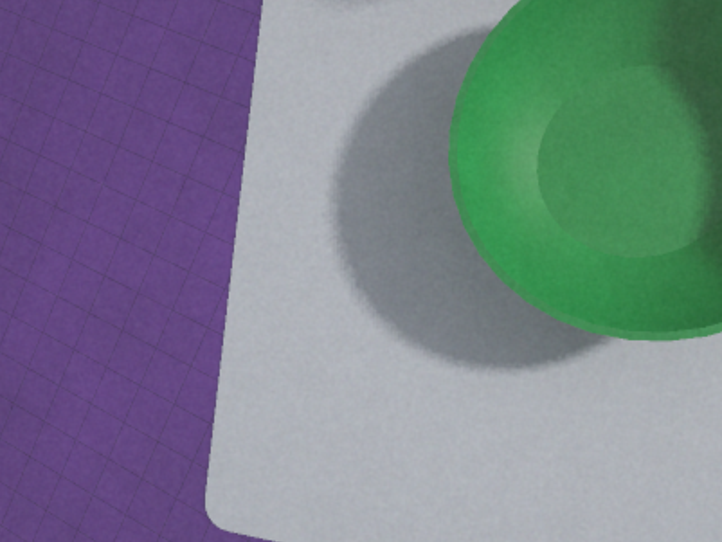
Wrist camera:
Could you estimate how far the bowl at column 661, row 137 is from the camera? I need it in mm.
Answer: around 296 mm
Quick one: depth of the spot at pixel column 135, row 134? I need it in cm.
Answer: around 34.3 cm
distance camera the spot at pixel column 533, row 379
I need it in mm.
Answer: around 300 mm
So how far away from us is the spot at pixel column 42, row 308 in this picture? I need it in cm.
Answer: around 34.5 cm
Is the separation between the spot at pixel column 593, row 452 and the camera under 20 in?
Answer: yes
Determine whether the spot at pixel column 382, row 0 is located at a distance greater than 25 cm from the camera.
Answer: yes
